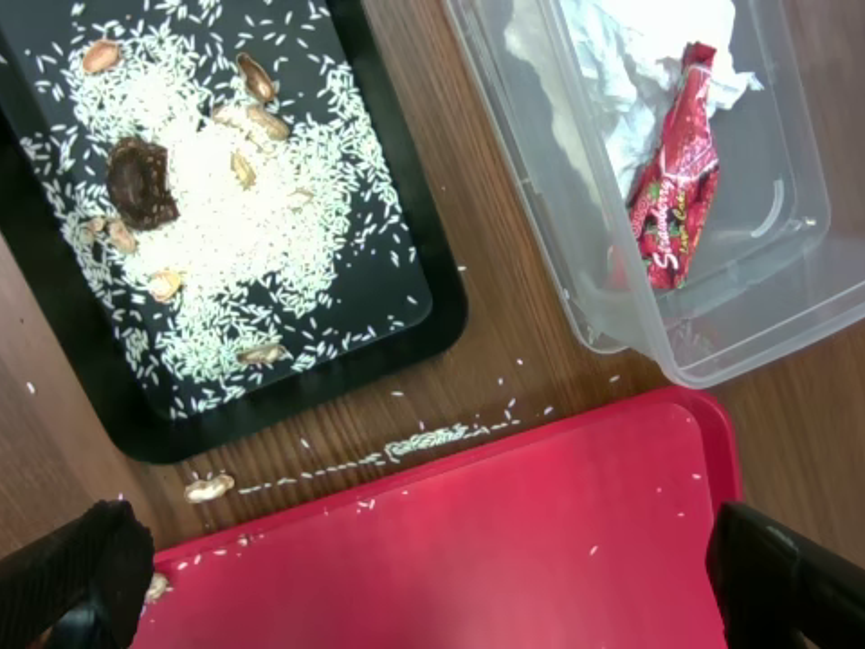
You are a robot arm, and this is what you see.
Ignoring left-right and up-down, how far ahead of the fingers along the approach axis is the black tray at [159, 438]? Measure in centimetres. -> 18.0 cm
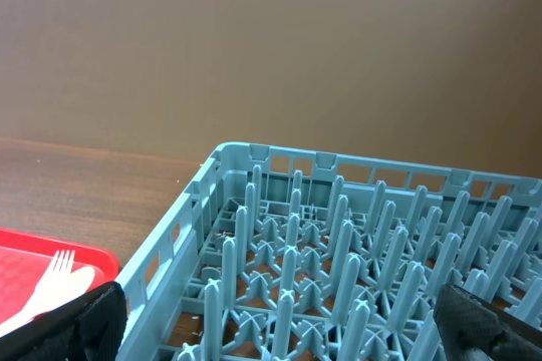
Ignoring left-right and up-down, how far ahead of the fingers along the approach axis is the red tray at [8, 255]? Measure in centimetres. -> 21.4 cm
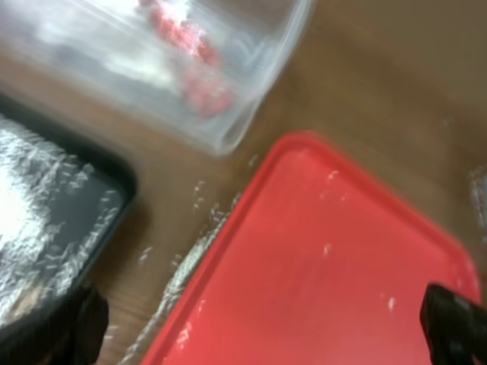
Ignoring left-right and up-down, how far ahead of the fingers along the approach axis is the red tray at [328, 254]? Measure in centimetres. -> 19.3 cm
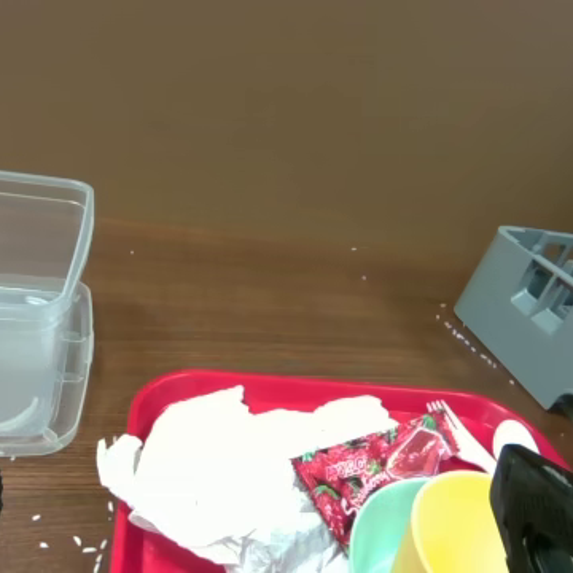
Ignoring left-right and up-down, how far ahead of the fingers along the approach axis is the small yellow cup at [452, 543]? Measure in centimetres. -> 7.1 cm
